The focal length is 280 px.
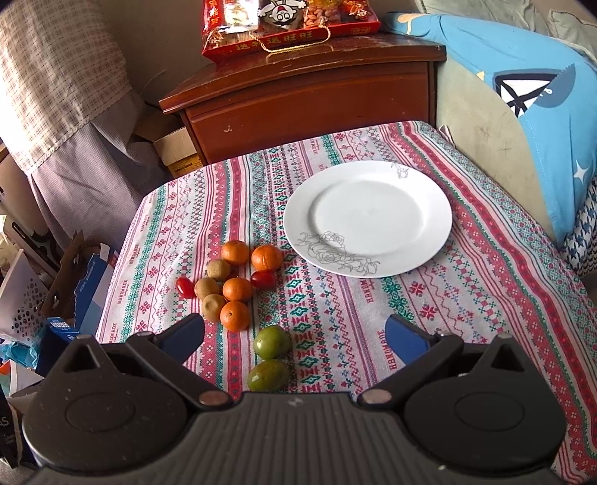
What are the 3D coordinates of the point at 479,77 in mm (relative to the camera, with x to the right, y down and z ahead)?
(258, -244, 268)

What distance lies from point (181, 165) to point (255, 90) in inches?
12.52

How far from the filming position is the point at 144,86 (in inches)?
26.68

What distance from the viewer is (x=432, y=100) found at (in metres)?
0.42

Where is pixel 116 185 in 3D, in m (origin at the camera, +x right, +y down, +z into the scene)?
(-0.410, -0.151, 0.533)

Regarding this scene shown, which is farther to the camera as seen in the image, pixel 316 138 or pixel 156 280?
pixel 316 138

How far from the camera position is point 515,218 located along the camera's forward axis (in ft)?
0.85

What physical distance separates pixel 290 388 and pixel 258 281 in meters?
0.12

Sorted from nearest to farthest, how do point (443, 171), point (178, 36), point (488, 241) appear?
point (488, 241)
point (443, 171)
point (178, 36)

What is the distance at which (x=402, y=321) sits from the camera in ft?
0.38

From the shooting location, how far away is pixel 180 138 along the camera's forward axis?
1.853ft

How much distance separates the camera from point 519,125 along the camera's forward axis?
0.755 feet

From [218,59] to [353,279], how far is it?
0.60m

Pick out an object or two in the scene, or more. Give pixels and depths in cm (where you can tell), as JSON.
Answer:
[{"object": "red snack bag", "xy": [283, 26], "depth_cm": 45.4}, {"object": "brown wooden cabinet", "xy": [309, 97], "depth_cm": 41.1}, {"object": "empty plate", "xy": [368, 218], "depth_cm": 32.6}, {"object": "blue cushion", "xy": [540, 93]}]

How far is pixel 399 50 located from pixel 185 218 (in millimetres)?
442

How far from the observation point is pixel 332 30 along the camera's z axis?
0.45 m

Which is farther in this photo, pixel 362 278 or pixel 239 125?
pixel 239 125

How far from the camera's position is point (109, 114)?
0.47 metres
